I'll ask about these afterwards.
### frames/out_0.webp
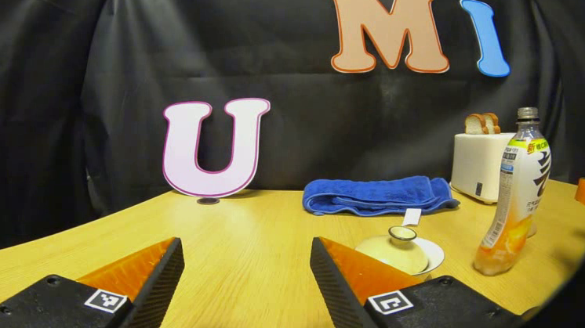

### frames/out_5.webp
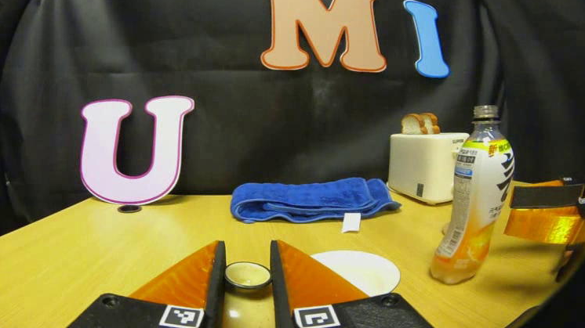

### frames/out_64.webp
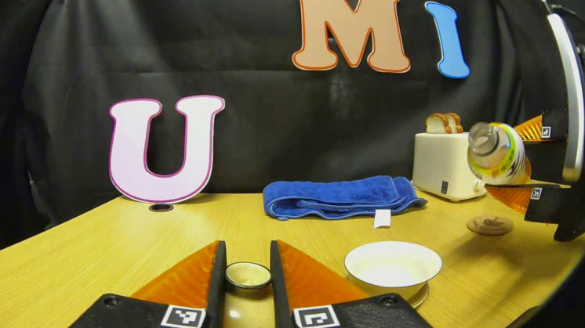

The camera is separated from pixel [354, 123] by 0.66 m.
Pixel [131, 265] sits 0.24 m from the camera.
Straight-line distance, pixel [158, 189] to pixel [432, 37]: 0.95 m.
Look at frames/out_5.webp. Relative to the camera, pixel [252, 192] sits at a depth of 0.53 m.
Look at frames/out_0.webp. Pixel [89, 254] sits 0.24 m from the camera.
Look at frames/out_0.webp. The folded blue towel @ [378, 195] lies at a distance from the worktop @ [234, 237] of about 0.32 m.
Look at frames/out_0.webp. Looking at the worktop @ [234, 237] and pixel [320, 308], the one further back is the worktop @ [234, 237].
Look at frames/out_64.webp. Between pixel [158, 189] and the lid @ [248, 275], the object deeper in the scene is pixel [158, 189].
